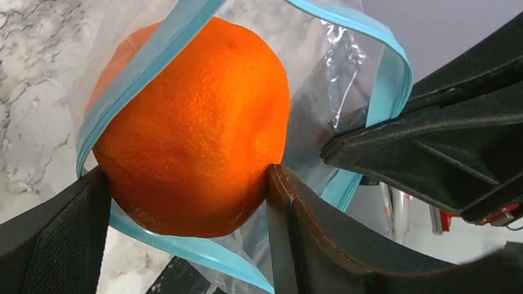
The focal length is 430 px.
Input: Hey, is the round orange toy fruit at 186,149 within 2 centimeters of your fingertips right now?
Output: No
